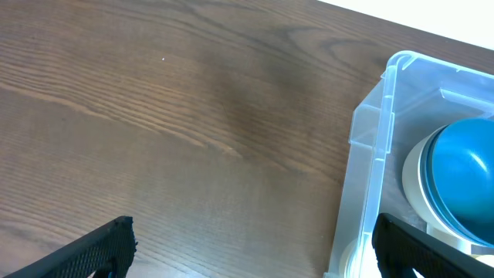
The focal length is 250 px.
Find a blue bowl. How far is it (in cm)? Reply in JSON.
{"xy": [458, 150], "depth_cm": 37.9}
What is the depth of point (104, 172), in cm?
37.4
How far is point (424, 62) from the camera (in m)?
0.31
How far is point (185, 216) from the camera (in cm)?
36.7
